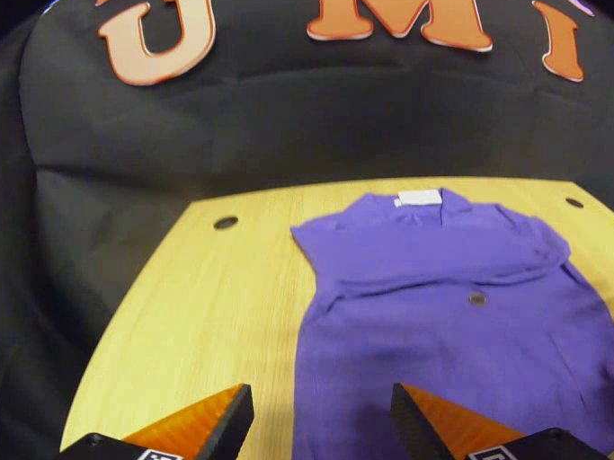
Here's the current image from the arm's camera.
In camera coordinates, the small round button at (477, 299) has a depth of 318 mm.
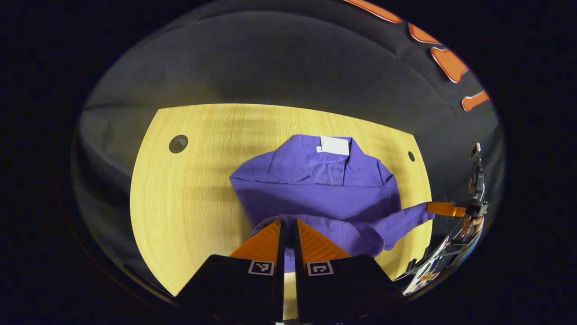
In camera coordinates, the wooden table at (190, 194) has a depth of 260 mm.
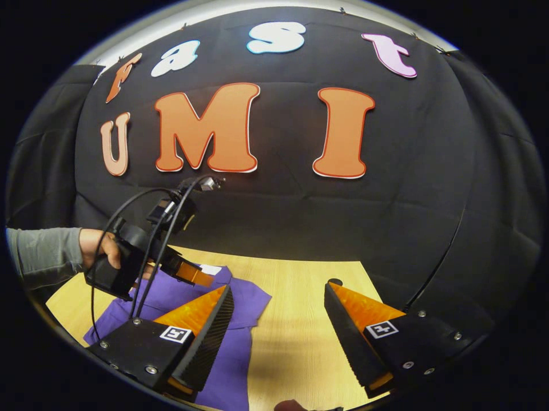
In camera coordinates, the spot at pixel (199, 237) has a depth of 676 mm.
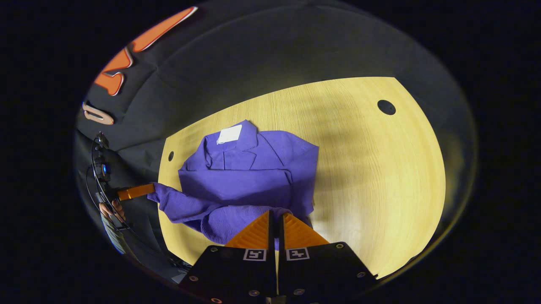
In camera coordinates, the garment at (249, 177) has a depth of 307 mm.
